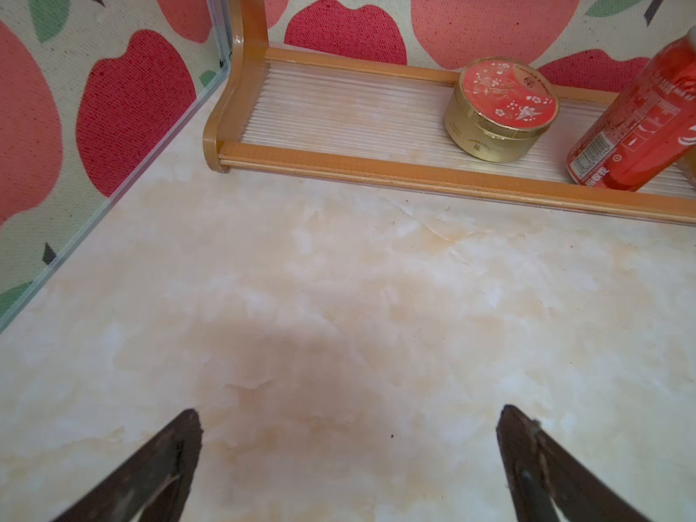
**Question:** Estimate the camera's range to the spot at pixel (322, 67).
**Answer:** 35 cm

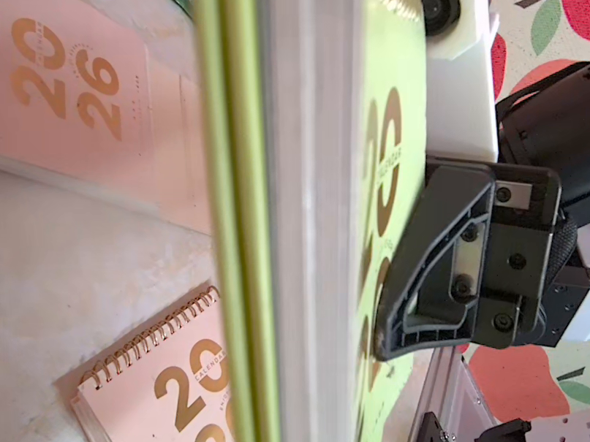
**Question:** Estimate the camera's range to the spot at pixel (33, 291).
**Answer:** 29 cm

